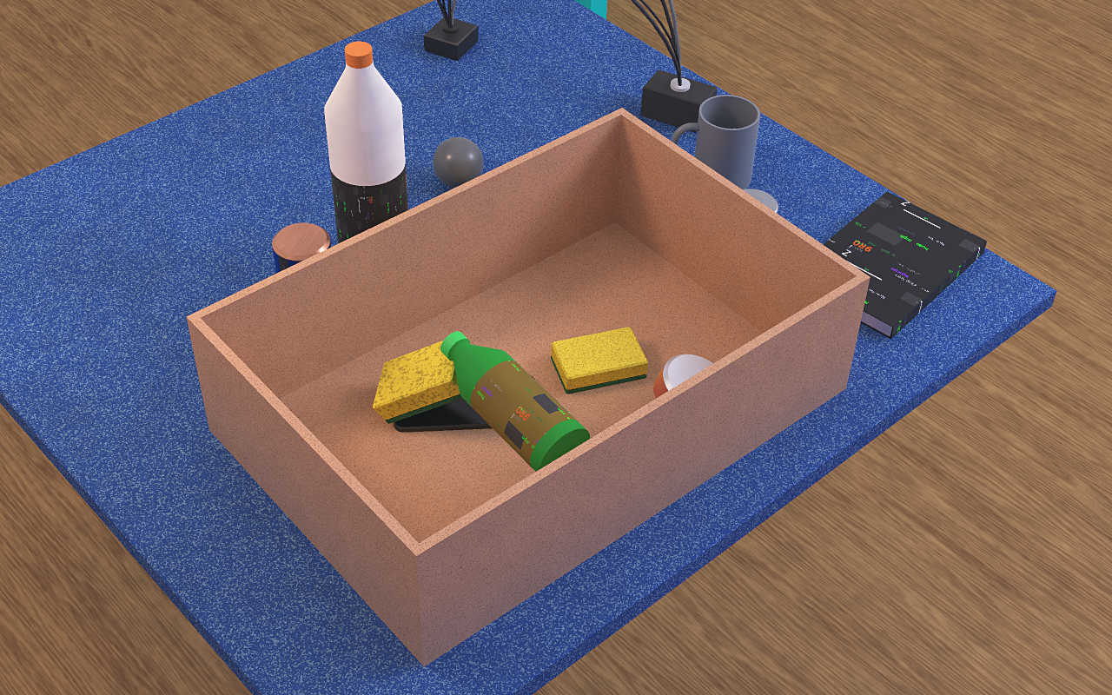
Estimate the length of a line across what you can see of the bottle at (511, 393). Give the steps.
Actual size ≈ 6.5 cm
Endpoints: (485, 420), (530, 375)
Size in pixels = sqrt((530 - 485)^2 + (420 - 375)^2) = 64 px
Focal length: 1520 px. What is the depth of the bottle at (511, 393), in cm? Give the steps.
Distance = focal length * actual size / size in pixels = 1520 * 6.5 / 64 = 154.4 cm
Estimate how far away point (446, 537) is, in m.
1.356
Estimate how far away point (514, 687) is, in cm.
144.3
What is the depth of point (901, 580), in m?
2.712
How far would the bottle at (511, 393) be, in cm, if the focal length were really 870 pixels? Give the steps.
Distance = focal length * actual size / size in pixels = 870 * 6.5 / 64 = 88.4 cm
